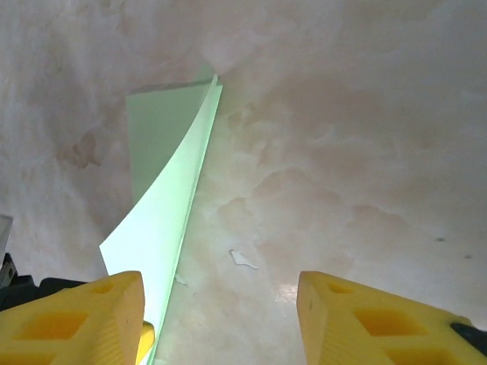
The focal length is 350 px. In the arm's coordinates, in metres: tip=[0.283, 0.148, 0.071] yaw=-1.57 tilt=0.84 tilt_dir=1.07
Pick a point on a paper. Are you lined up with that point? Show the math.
Paper: at (171, 120)
Spot straight below the gripper: (326, 237)
Gap right in the picture ≈ -0.094 m
Gap up in the picture ≈ 0.048 m
Picture right, in the arm's axes = (cos(yaw), sin(yaw)) = (cos(-1.57), sin(-1.57)) = (0.001, -1.000)
Picture up, in the arm's axes = (-sin(yaw), cos(yaw)) = (1.000, 0.001)
Move = gap right * picture right + gap up * picture up = -0.094 * (0.001, -1.000) + 0.048 * (1.000, 0.001) = (0.048, 0.094) m
Goal = tip + move = (0.283, 0.148) + (0.048, 0.094) = (0.331, 0.242) m
Distance to move = sqrt(0.048^2 + 0.094^2) = 0.106 m
Lined up (within 0.02 m)? 0.106 >= 0.02, so no
